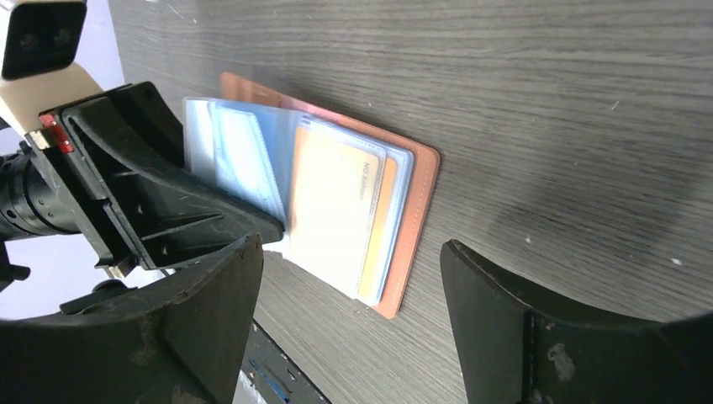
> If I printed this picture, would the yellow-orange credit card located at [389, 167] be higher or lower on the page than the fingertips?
Higher
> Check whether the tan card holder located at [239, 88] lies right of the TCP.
No
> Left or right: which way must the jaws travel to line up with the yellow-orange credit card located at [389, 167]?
Right
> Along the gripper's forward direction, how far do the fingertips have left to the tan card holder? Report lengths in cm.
13.6 centimetres
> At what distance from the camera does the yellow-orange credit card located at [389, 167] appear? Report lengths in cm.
17.9 centimetres
